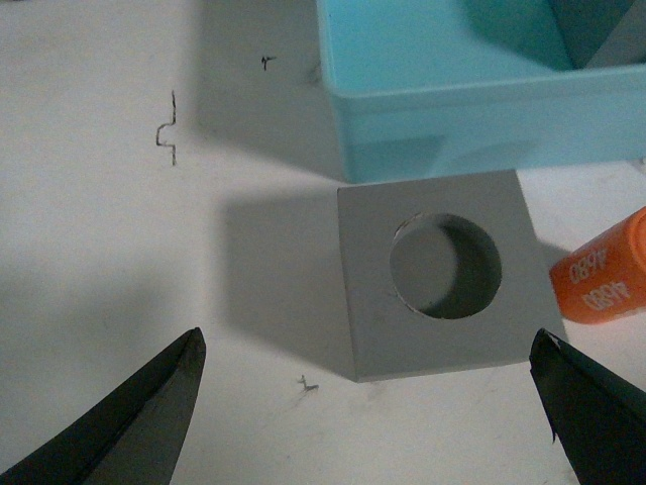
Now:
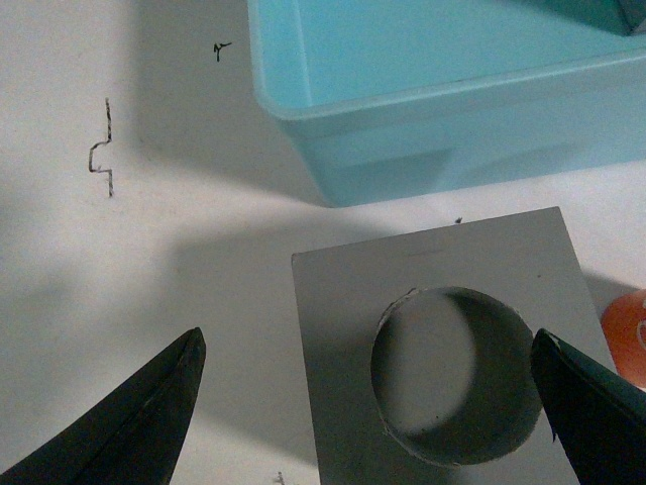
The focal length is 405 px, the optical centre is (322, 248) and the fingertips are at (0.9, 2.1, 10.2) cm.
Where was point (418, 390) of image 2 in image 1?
[418, 283]
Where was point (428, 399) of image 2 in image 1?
[425, 289]
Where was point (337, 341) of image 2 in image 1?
[367, 241]
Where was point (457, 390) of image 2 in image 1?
[444, 285]
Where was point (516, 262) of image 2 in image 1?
[486, 201]
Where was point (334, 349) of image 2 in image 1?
[365, 245]
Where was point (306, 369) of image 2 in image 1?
[346, 258]
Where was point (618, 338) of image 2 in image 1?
[559, 283]
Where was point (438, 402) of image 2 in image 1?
[431, 291]
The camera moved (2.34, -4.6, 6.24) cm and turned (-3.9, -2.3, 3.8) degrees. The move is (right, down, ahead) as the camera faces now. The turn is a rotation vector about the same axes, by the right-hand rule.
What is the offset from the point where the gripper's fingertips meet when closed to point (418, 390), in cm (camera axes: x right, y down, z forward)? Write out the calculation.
In image 1: (418, 283)
Lens distortion: small
With the camera's turn undone = (418, 283) rotated by (3.9, 2.3, -3.8) degrees = (436, 249)
Disparity in y = 249 − 390 = -141 px
Pixels from centre = 249 − 248 = 1 px
Depth = (focal length × move down − pixels from centre × move ahead) ÷ disparity = (405 × (-4.6) − 1 × 6.24) ÷ (-141) = (-1863 − 6.24) ÷ (-141) = -1869.24 ÷ (-141) = 13.3 cm
Right of the camera = (x − centre x) × depth ÷ focal length = (418 − 322) × 13.3 ÷ 405 = 3.2 cm
Down from the camera = (y − centre y) × depth ÷ focal length = (390 − 248) × 13.3 ÷ 405 = 4.7 cm
Offset = (right, down, depth) − fingertips = (3.2, 4.7, 13.3) − (0.9, 2.1, 10.2) = (2.3, 2.6, 3.1) cm
If I closed now, would that point be between the fingertips? no
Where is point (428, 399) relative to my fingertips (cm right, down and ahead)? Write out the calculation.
In image 1: (425, 289)
Lens distortion: small
With the camera's turn undone = (425, 289) rotated by (3.9, 2.3, -3.8) degrees = (444, 254)
Disparity in y = 254 − 399 = -145 px
Pixels from centre = 254 − 248 = 6 px
Depth = (focal length × move down − pixels from centre × move ahead) ÷ disparity = (405 × (-4.6) − 6 × 6.24) ÷ (-145) = (-1863 − 37.44) ÷ (-145) = -1900.44 ÷ (-145) = 13.1 cm
Right of the camera = (x − centre x) × depth ÷ focal length = (428 − 322) × 13.1 ÷ 405 = 3.4 cm
Down from the camera = (y − centre y) × depth ÷ focal length = (399 − 248) × 13.1 ÷ 405 = 4.9 cm
Offset = (right, down, depth) − fingertips = (3.4, 4.9, 13.1) − (0.9, 2.1, 10.2) = (2.5, 2.8, 2.9) cm
If I closed now, would that point be between the fingertips? no
